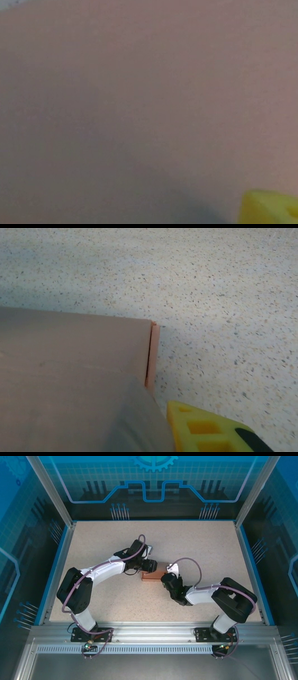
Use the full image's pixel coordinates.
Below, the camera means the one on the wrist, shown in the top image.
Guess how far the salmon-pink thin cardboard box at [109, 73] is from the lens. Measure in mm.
I'd estimate 123 mm.

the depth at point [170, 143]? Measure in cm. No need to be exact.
11 cm or so.

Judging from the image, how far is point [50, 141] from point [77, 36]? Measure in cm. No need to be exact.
4 cm or so.

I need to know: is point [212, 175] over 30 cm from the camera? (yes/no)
no

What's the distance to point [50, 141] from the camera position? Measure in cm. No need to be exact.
Close to 11 cm.

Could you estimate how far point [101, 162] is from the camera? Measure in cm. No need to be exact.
Estimated at 11 cm.

